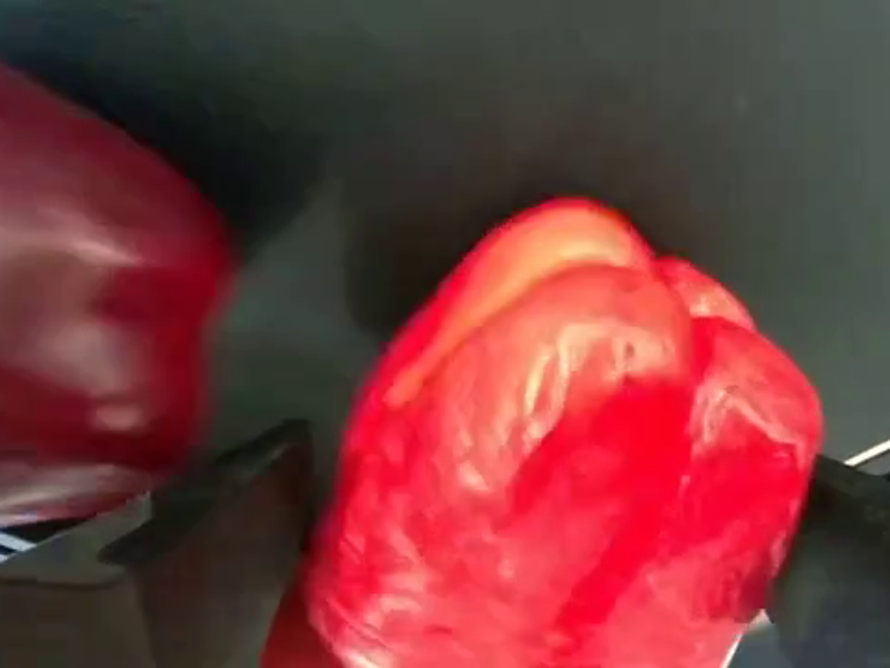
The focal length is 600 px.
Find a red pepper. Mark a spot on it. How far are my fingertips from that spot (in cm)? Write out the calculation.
Where the fingertips would meet: at (513, 445), depth ≈ 11.0 cm
Red pepper: at (573, 446), depth ≈ 6.8 cm
Ahead = object depth - fingertip depth = 6.8 - 11.0 = -4.2 cm
Right of the fingertips ≈ 0.3 cm
Down from the fingertips ≈ -0.7 cm
Distance = sqrt(ahead^2 + right^2 + down^2) = sqrt((-4.2)^2 + 0.3^2 + (-0.7)^2) = 4.3 cm
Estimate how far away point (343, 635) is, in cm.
8.4
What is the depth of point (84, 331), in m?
0.071
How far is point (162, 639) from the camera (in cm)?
6.2
